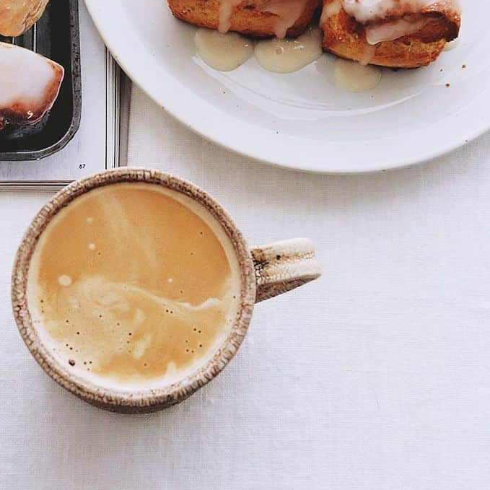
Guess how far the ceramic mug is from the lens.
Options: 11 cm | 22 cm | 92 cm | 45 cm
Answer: 45 cm
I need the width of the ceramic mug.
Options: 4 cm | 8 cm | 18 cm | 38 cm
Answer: 8 cm
